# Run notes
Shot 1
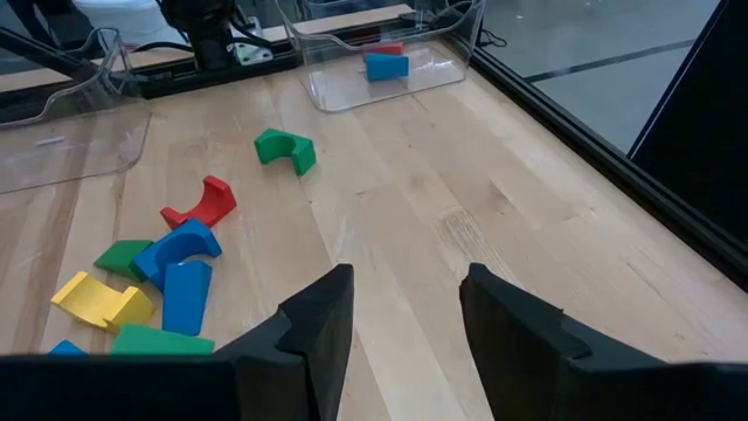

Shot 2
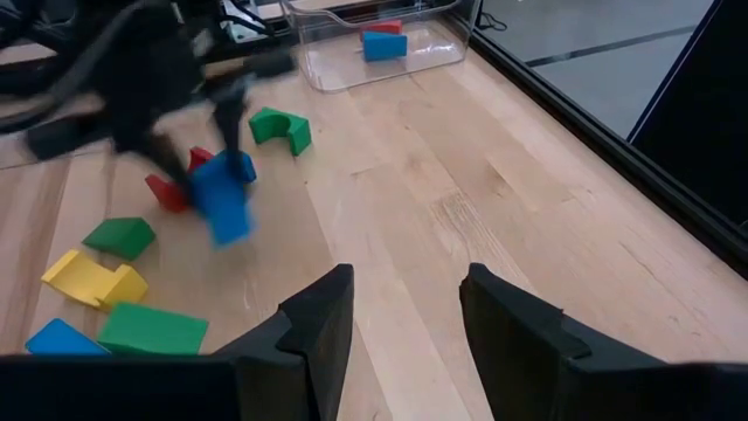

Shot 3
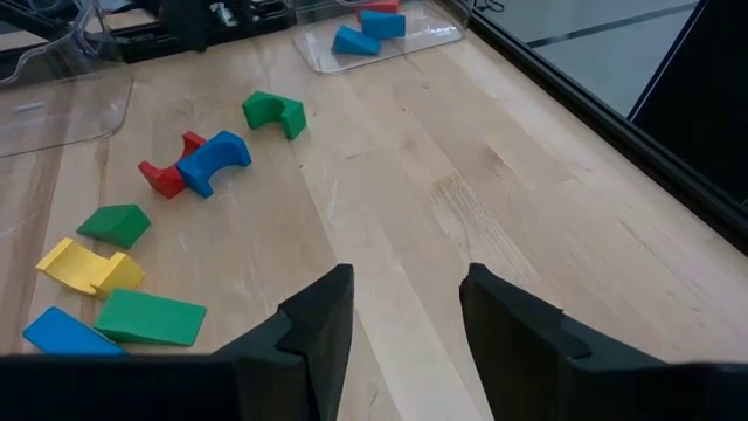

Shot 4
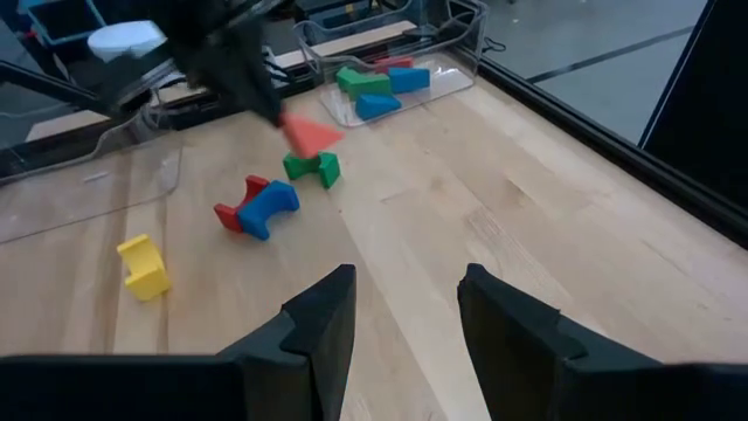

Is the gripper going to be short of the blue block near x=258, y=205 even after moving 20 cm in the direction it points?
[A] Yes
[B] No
[A]
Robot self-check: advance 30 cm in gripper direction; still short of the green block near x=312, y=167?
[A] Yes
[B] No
[A]
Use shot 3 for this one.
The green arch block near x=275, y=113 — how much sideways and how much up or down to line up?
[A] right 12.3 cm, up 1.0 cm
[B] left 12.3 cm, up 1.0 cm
[B]
